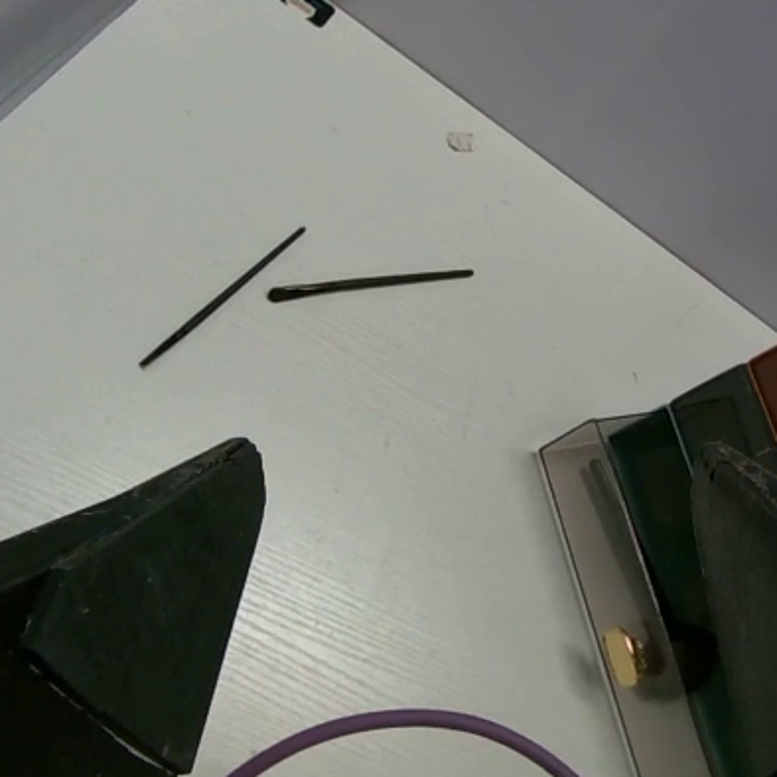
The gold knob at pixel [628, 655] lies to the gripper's right.
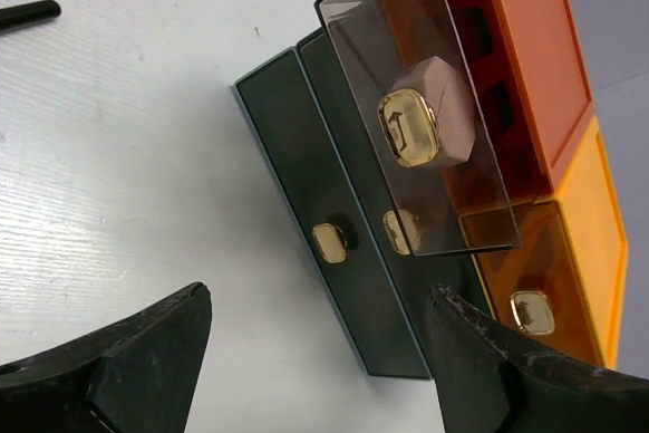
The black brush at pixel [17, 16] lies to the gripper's left.
